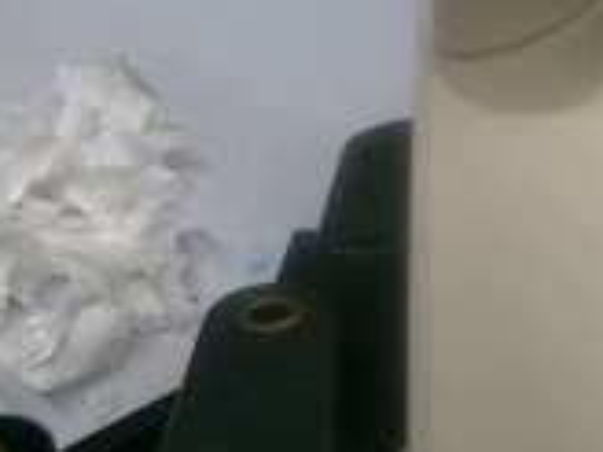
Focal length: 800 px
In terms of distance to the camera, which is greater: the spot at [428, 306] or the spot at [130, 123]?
the spot at [130, 123]

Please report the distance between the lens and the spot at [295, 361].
about 6.8 cm

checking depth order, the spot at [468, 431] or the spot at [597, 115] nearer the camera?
the spot at [468, 431]

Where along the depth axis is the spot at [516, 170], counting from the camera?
about 8.7 cm

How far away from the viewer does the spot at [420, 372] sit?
about 7.2 cm

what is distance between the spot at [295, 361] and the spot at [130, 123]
about 20.9 cm

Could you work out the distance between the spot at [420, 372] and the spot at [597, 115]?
about 4.0 cm

